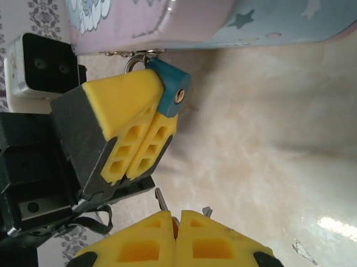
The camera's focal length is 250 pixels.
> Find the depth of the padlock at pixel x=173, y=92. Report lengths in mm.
124mm.
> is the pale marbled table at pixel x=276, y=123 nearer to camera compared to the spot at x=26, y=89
Yes.
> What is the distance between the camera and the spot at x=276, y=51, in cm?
11.5cm.
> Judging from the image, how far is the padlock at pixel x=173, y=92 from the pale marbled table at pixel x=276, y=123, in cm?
5.2cm.
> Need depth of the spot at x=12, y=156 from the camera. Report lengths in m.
0.134m.
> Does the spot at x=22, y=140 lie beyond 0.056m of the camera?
Yes.
